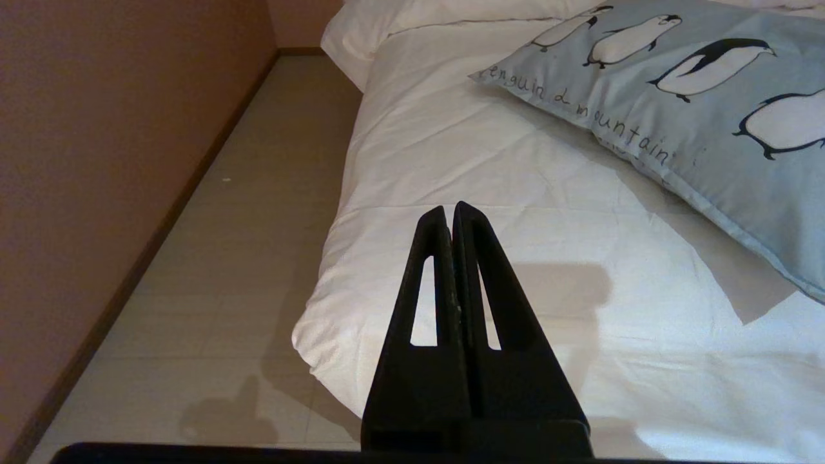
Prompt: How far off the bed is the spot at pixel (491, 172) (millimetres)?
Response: approximately 0 millimeters

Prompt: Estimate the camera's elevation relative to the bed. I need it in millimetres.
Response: approximately 342 millimeters

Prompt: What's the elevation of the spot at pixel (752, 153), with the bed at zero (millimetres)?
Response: approximately 98 millimeters

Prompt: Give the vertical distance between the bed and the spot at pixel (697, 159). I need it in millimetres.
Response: approximately 73 millimeters

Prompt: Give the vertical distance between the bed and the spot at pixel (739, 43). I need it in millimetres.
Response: approximately 148 millimeters

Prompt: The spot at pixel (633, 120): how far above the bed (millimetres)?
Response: approximately 72 millimeters

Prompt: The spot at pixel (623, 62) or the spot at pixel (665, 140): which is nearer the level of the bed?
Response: the spot at pixel (665, 140)

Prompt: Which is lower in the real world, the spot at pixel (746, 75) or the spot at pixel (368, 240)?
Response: the spot at pixel (368, 240)

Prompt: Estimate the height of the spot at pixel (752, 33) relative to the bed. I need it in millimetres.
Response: approximately 152 millimeters

